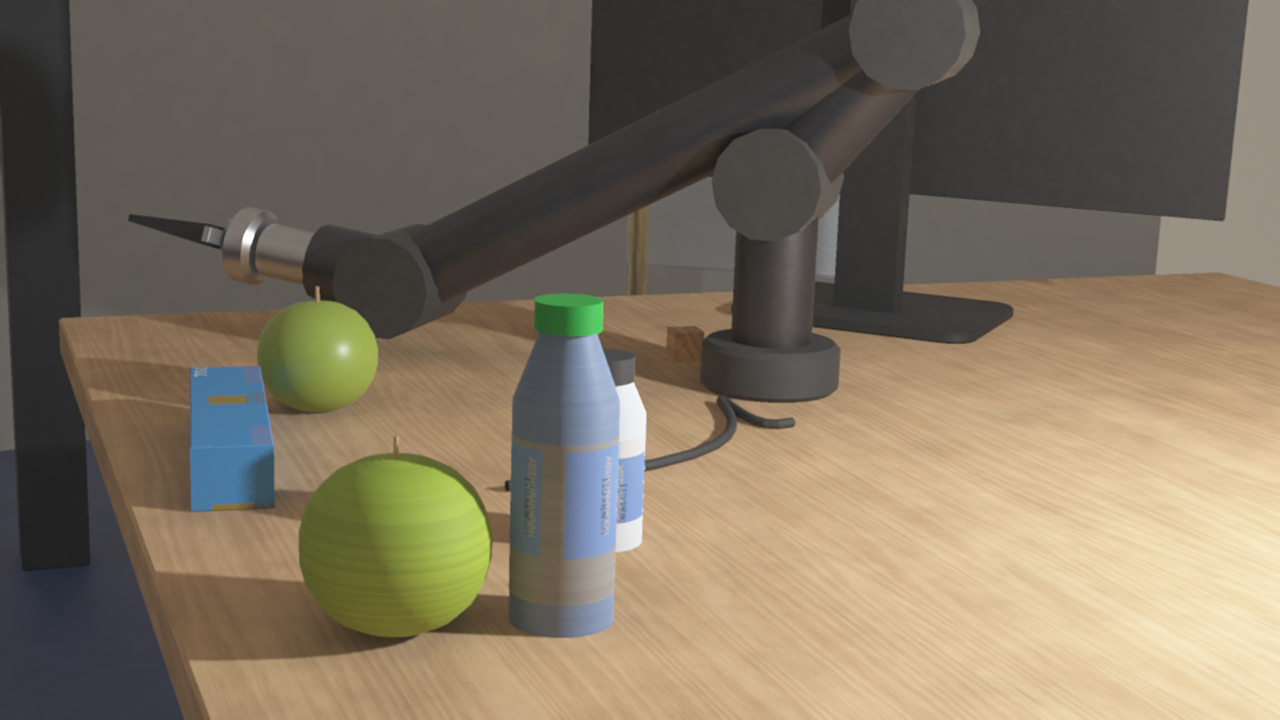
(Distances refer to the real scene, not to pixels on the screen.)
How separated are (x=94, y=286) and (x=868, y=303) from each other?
9.441 ft

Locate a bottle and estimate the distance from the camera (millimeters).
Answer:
(564,475), 738 millimeters

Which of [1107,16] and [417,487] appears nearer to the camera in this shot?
[417,487]

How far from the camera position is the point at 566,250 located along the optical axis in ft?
15.364

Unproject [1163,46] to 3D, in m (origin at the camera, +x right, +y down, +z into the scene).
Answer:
(0.418, -0.250, 1.368)

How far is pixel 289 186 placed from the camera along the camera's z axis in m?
4.189

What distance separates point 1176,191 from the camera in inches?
54.49

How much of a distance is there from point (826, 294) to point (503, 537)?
73.1 centimetres

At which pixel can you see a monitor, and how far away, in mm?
(973,132), 1448 mm

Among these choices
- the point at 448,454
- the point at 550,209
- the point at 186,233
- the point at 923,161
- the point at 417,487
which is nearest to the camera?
the point at 417,487

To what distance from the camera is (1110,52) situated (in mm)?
1387

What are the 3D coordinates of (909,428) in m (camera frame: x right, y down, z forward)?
(0.179, 0.045, 1.135)

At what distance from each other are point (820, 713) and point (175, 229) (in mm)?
807

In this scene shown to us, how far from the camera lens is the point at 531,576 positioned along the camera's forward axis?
752 millimetres

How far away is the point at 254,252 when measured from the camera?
1315mm

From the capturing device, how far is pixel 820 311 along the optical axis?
58.17 inches

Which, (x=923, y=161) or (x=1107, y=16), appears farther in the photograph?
(x=923, y=161)

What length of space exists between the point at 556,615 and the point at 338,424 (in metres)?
0.384

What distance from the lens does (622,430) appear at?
2.811ft
